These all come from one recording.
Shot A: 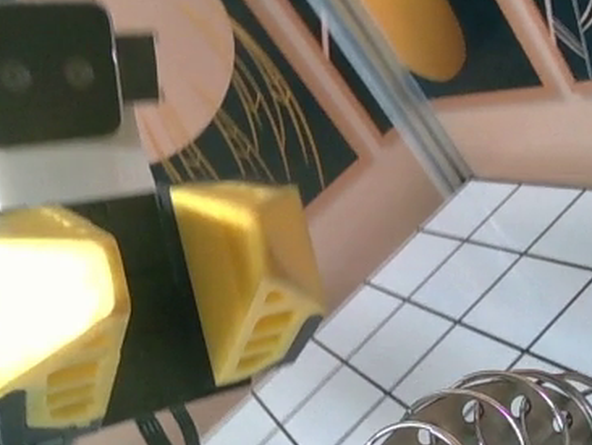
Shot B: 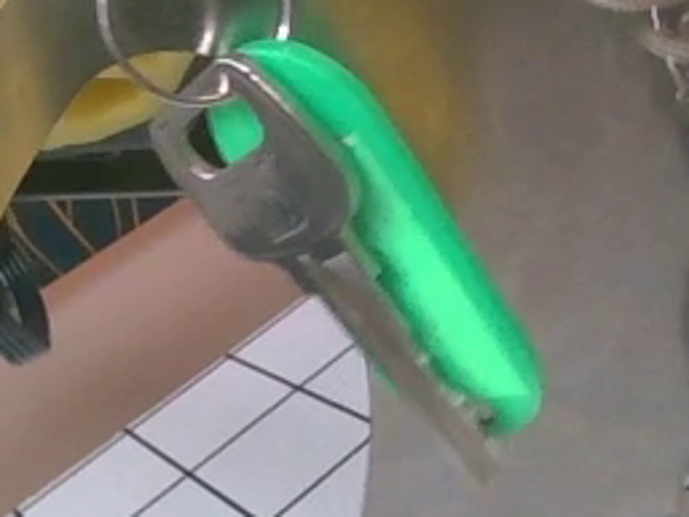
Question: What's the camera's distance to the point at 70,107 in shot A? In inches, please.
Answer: About 7.7 in

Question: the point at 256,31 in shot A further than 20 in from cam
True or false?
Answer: True

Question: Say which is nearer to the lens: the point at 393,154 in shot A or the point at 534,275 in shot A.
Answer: The point at 534,275 in shot A

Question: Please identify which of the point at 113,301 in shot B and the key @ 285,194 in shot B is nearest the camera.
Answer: The key @ 285,194 in shot B

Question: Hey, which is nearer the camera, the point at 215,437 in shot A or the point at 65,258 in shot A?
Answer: The point at 65,258 in shot A

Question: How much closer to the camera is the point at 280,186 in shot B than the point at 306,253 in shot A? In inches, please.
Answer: 2.0 in

